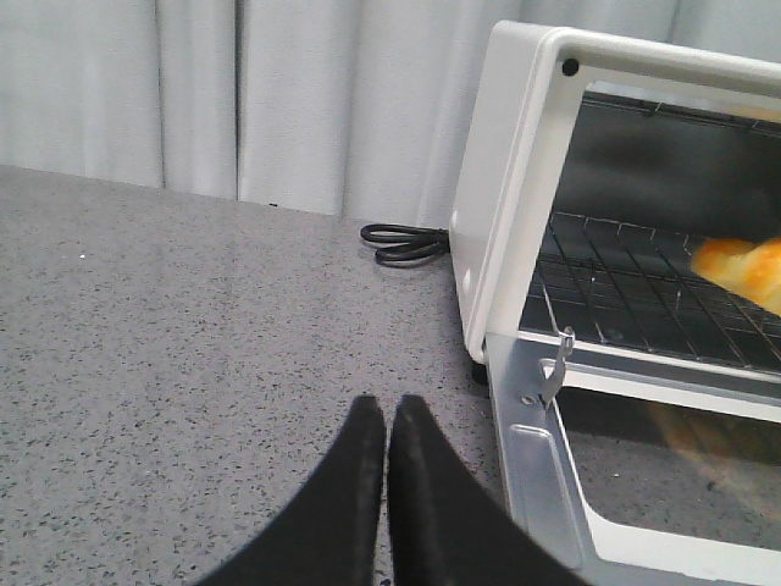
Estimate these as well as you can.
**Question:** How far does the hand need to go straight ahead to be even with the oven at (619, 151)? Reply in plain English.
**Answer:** The axial distance from the jaws to the oven at (619, 151) is 39.6 centimetres.

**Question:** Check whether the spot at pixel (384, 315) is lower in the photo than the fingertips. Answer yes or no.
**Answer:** No.

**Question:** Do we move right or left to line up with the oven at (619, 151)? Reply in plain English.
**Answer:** Measured against the claw, the oven at (619, 151) lies right.

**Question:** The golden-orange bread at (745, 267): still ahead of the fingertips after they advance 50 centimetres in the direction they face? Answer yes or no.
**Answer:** No.

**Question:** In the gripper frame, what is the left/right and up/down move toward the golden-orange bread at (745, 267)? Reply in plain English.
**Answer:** The sideways and vertical offset from the gripper's axis to the golden-orange bread at (745, 267) is 20.3 centimetres right and 4.8 centimetres down.

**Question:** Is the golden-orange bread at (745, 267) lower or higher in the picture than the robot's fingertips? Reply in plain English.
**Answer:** The golden-orange bread at (745, 267) is higher in the picture.

